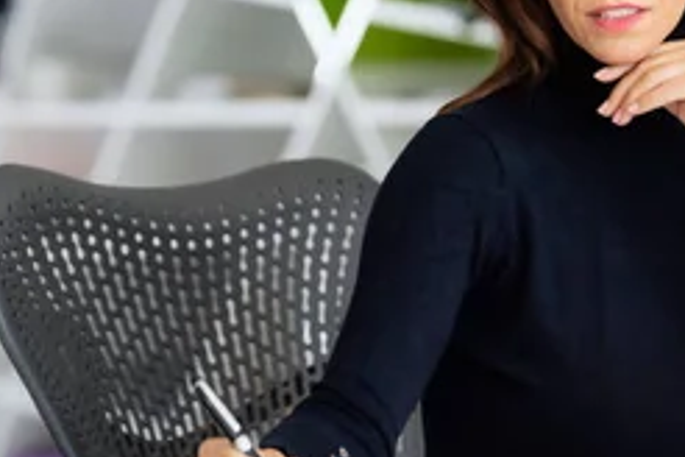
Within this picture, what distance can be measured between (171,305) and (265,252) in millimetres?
118

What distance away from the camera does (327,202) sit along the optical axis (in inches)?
103

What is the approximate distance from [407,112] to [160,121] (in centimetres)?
72

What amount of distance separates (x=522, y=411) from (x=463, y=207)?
0.19 m

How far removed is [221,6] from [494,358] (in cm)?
375

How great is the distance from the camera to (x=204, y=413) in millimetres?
2506

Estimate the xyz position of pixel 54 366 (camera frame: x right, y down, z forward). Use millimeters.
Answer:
(-269, 129, 2398)

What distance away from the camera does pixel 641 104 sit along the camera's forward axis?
6.35 ft

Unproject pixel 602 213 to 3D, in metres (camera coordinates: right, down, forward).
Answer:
(0.22, -0.01, 2.16)

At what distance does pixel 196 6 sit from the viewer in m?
5.82

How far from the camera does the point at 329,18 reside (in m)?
5.48

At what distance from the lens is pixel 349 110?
5417 mm

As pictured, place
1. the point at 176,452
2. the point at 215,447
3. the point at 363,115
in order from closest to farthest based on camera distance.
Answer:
1. the point at 215,447
2. the point at 176,452
3. the point at 363,115

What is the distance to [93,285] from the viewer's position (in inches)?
97.7

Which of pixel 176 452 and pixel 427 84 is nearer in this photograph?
pixel 176 452

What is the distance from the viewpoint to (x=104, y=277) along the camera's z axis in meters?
2.50

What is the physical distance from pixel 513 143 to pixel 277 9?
3.91 metres

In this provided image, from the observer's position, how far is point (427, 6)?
5325mm

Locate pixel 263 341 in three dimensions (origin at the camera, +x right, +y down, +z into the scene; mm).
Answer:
(-79, 113, 2553)

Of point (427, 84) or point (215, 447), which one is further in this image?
point (427, 84)

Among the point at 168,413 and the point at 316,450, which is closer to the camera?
the point at 316,450

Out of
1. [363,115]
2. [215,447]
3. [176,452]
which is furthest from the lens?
[363,115]

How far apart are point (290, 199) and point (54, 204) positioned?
256 millimetres
